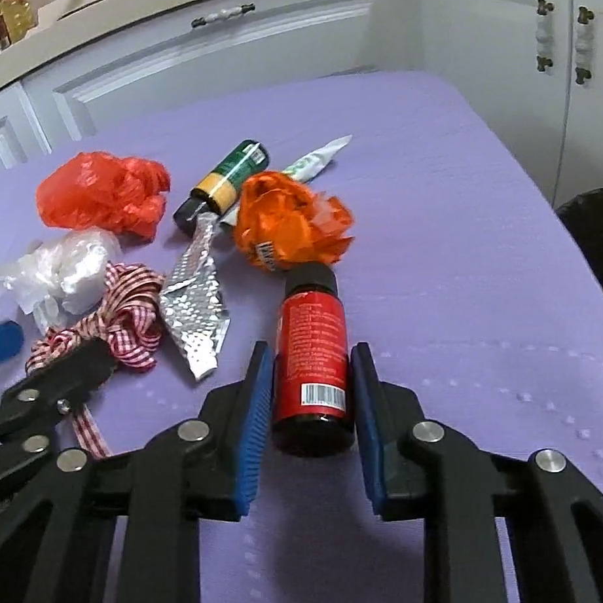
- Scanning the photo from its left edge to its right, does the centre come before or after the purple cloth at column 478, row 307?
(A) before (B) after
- A
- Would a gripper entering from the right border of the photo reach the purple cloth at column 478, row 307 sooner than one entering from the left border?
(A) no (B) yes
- B
